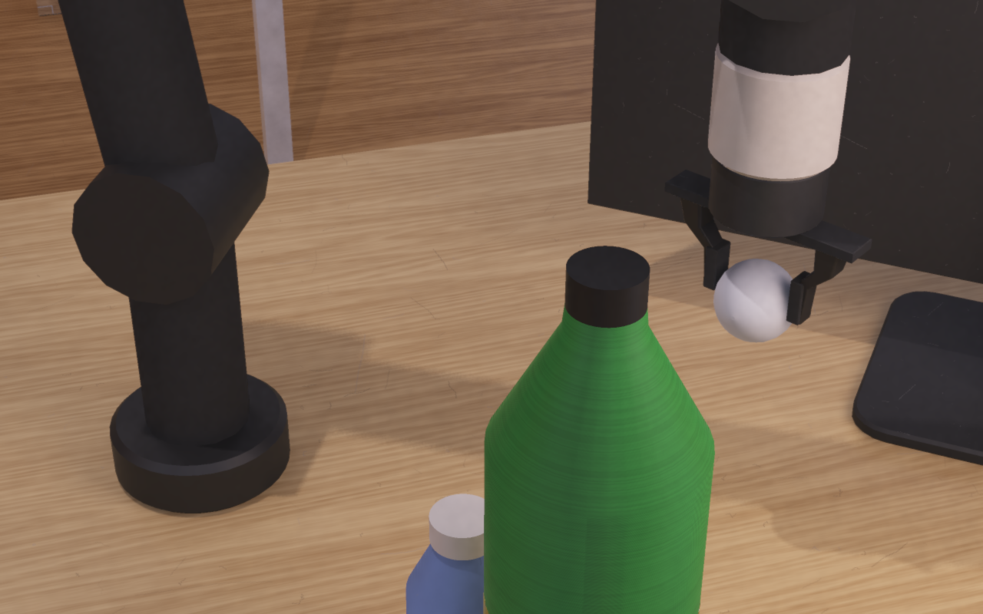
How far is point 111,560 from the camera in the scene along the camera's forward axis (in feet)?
3.028

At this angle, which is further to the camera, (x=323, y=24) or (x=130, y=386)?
(x=323, y=24)

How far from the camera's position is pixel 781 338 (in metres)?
1.108

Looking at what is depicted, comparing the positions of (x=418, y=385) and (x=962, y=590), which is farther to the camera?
(x=418, y=385)

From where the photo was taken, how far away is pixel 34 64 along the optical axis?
3.269m

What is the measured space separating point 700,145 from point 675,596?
46.8cm

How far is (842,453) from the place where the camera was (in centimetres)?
100.5

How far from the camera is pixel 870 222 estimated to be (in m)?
1.031

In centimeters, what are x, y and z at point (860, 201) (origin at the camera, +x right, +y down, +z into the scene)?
(22.7, -6.5, 102.6)

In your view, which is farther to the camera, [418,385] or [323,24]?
[323,24]

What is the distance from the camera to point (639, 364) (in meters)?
0.599

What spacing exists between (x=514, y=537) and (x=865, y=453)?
438 millimetres

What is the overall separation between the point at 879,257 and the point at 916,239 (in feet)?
0.089

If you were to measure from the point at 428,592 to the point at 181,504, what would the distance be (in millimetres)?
252

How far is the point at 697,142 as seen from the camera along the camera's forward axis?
1048 mm

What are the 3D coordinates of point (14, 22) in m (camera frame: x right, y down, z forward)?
(-0.985, -0.587, 3.439)

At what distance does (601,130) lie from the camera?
1.071m
